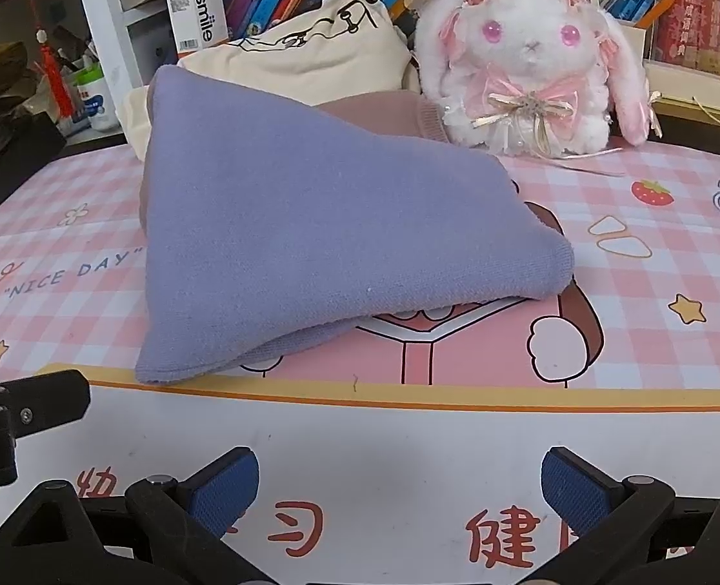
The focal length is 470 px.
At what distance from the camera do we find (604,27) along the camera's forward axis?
310 mm

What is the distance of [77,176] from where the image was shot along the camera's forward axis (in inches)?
19.99

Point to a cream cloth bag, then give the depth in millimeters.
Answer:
(310, 59), 440 millimeters

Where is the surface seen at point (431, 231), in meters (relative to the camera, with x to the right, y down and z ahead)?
(0.037, -0.032, 0.251)

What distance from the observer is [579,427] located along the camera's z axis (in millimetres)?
197

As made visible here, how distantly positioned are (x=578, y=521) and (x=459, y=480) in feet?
0.312

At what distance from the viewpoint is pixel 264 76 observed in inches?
17.75

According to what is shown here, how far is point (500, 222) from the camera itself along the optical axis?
0.266 meters

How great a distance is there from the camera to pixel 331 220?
24.7 centimetres

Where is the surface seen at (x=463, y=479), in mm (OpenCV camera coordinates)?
(43, 78, 188)

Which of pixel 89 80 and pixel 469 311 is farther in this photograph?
pixel 89 80

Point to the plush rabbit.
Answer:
(533, 59)

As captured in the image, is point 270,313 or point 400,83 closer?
point 270,313

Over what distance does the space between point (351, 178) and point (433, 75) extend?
0.623 feet

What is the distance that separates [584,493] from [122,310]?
0.982ft

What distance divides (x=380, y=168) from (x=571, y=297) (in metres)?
0.131

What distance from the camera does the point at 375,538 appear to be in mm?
174

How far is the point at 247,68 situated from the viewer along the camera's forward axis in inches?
17.88

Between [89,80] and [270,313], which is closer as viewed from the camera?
[270,313]
